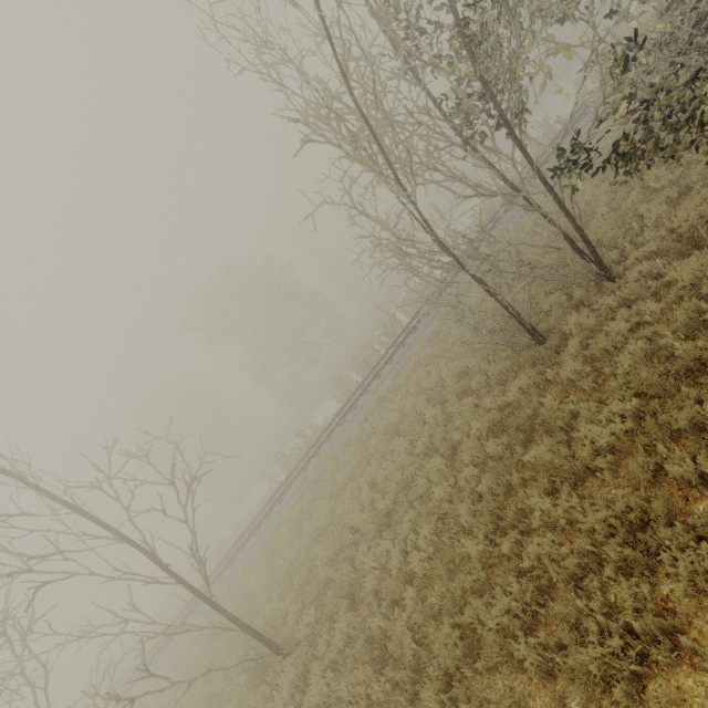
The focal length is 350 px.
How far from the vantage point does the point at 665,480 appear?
14.9 ft

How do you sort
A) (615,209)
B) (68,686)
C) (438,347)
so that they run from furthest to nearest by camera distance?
(68,686)
(438,347)
(615,209)

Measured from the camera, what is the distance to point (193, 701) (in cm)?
1180

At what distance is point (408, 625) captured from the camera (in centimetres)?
621

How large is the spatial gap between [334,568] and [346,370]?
23.8 meters

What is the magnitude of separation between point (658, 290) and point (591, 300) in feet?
4.02

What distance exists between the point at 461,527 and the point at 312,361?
32.1 m

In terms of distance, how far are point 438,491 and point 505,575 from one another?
250cm

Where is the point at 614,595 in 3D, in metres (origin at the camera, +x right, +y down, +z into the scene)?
(3.10, 2.87, 4.21)

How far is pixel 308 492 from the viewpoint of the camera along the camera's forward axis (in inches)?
596

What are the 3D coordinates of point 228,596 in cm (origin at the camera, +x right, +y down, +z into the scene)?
(-552, 1067, 1556)

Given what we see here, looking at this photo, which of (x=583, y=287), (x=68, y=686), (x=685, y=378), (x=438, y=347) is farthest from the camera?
(x=68, y=686)

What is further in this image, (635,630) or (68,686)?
(68,686)

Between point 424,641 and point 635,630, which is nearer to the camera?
point 635,630

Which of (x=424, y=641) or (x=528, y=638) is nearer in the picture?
(x=528, y=638)

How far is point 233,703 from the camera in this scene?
8891 mm

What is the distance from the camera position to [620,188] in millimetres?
10633

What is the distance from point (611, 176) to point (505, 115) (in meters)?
7.64

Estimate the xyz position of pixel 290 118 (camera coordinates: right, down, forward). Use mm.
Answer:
(-1026, -3792, 5711)
